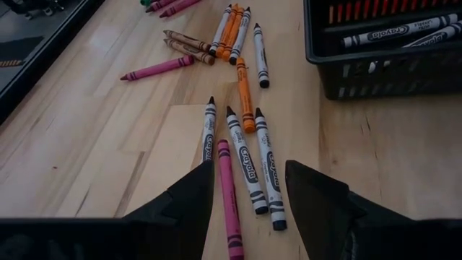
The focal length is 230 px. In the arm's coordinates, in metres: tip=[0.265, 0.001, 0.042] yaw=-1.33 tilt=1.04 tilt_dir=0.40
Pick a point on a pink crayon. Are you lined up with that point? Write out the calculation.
Pink crayon: at (229, 195)
Spot straight below the gripper: (268, 205)
Error right in the picture ~ -0.025 m
Error up in the picture ~ 0.010 m
Picture right, in the arm's axes = (cos(yaw), sin(yaw)) = (cos(-1.33), sin(-1.33)) = (0.238, -0.971)
Picture up, in the arm's axes = (-sin(yaw), cos(yaw)) = (0.971, 0.238)
Move = error right * picture right + error up * picture up = -0.025 * (0.238, -0.971) + 0.010 * (0.971, 0.238) = (0.004, 0.027) m
Goal = tip + move = (0.265, 0.001) + (0.004, 0.027) = (0.269, 0.028) m
Length of the move = sqrt(0.004**2 + 0.027**2) = 0.027 m
Lined up (within 0.02 m)? 0.027 >= 0.02, so no
